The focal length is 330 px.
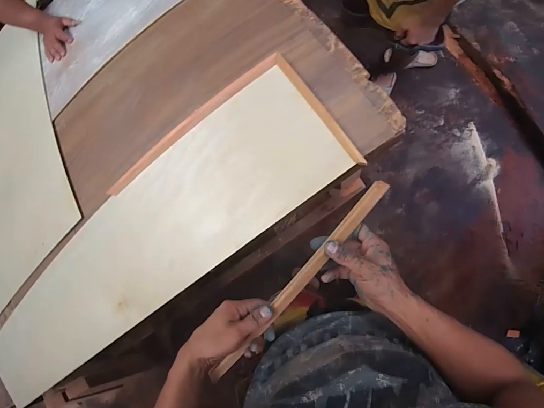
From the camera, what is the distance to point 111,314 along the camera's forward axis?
56.7cm

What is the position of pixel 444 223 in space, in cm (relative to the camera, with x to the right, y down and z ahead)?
(70.0, 8.1, 121.9)

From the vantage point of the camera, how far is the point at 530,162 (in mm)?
1173

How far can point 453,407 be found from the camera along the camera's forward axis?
0.696 feet

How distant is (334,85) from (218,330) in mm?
414

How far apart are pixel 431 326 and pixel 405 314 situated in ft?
0.132

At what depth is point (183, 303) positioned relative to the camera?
122.0cm

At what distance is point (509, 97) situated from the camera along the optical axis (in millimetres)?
1241

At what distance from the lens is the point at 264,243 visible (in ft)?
3.934

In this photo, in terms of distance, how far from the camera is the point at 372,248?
1.402 ft

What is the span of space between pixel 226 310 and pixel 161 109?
37.4 centimetres

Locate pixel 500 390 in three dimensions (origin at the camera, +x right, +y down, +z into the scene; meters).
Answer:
(0.264, 0.225, 0.275)

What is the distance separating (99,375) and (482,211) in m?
1.826

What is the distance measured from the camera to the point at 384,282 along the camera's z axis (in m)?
0.391

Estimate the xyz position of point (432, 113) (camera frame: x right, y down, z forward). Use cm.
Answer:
(69.3, -39.8, 128.5)

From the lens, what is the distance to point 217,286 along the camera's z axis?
1193 millimetres
